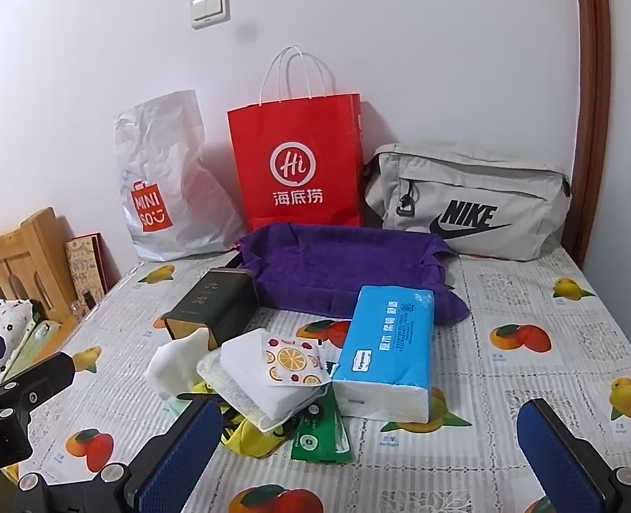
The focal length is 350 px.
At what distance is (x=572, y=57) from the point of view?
506 millimetres

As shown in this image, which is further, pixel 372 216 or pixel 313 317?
pixel 372 216

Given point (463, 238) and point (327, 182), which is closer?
point (463, 238)

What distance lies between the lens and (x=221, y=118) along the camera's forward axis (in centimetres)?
71.7

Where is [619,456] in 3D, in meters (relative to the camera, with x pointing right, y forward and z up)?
(0.284, 0.191, -0.184)

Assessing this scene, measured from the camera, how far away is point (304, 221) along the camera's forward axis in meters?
0.673

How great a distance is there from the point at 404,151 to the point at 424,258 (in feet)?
0.619

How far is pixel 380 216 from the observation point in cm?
68.4

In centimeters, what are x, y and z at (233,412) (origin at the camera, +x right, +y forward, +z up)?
(-8.5, 31.0, -14.9)

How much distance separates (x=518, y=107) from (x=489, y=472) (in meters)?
0.683

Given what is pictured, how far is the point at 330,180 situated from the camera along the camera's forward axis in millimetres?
624

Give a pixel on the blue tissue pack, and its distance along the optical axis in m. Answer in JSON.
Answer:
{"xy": [389, 348], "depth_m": 0.314}

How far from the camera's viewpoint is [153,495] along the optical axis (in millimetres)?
62

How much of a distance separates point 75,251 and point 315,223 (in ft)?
2.621

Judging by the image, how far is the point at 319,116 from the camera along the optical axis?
574 mm

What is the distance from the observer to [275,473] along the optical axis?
0.878 ft

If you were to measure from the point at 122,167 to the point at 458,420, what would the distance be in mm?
680

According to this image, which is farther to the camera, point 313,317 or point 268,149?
point 268,149
